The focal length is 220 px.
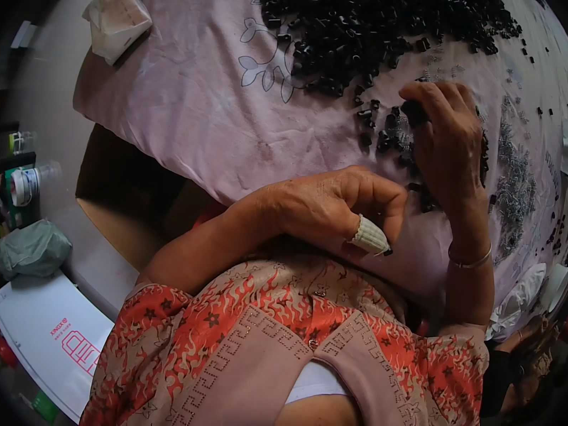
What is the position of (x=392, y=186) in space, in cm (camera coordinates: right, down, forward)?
(9.1, -2.2, 16.5)

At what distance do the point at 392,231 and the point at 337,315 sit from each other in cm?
9.3

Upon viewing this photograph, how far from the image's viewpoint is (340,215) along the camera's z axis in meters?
0.163

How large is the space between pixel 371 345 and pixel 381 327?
1.49 inches

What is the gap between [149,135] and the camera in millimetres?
228

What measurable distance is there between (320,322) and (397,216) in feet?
0.374

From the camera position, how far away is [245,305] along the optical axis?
18.2 centimetres

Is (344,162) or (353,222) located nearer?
(353,222)

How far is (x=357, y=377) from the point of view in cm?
12.4

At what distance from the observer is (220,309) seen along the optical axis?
0.525 ft

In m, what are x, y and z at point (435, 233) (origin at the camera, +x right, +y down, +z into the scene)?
(0.205, 0.029, 0.243)

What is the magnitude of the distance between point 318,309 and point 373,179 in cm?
12.3

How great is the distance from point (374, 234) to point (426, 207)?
0.120m

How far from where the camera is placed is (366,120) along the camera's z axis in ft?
0.686

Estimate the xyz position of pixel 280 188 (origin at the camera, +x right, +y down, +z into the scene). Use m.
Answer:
(-0.003, -0.021, 0.186)

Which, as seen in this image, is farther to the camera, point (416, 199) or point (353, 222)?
point (416, 199)

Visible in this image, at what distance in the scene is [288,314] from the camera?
0.611 ft

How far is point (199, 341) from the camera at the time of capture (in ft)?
0.436

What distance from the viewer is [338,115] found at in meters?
0.209

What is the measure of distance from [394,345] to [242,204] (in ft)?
0.706
